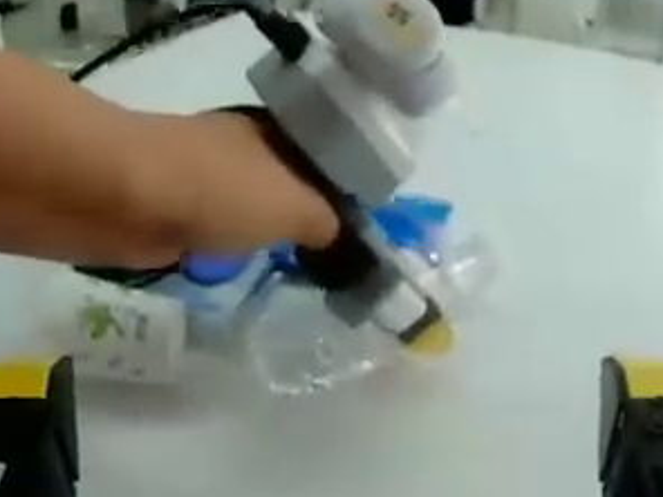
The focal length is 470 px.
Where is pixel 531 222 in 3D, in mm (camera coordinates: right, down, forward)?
(186, -19, 415)

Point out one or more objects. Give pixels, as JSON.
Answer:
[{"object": "bottle", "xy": [339, 330]}]

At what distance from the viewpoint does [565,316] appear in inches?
12.70

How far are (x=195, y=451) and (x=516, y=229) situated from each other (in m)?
0.319

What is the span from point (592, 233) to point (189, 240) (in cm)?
37.9

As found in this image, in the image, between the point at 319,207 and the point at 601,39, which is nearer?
the point at 319,207

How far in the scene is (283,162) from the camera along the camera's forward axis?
0.564 ft

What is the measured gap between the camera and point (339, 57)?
16.5 cm

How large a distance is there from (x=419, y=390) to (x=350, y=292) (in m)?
0.111

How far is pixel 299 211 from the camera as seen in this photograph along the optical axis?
0.570 feet

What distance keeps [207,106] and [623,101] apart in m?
0.685

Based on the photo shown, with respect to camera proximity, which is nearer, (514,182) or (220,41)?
(514,182)

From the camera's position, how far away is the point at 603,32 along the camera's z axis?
6.336ft

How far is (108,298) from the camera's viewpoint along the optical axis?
25.5cm

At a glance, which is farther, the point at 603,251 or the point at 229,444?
the point at 603,251

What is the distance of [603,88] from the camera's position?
0.729 meters

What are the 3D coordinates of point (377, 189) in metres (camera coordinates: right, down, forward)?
(0.018, -0.023, 0.187)

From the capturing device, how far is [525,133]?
1.868 feet
